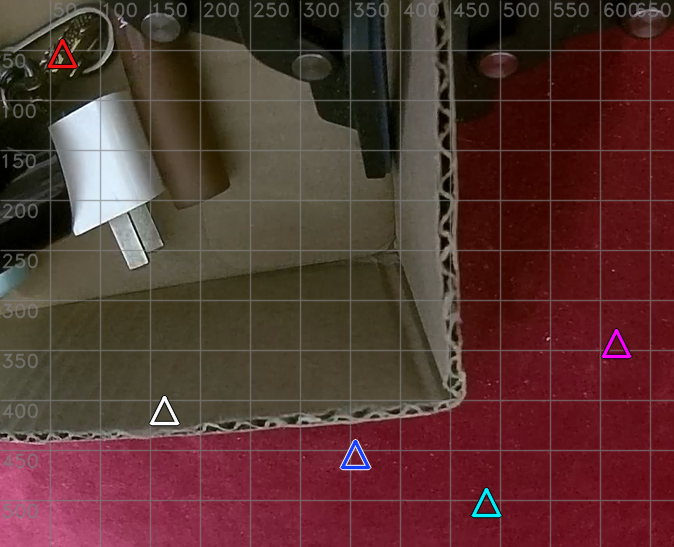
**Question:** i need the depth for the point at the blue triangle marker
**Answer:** Approximately 17.7 cm.

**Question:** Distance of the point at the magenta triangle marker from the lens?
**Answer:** Approximately 16.0 cm.

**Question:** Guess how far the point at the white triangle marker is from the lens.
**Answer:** Approximately 9.1 cm.

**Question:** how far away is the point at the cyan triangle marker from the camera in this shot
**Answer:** Approximately 19.4 cm.

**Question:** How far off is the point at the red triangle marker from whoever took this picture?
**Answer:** Approximately 11.1 cm.

